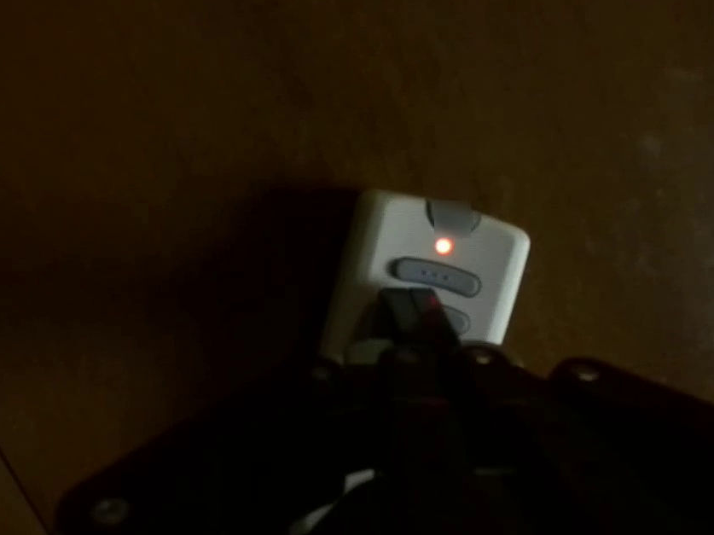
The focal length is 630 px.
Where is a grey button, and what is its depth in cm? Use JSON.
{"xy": [423, 271], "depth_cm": 17.7}
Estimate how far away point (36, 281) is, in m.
0.193
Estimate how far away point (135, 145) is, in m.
0.186
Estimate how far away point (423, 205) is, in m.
0.178
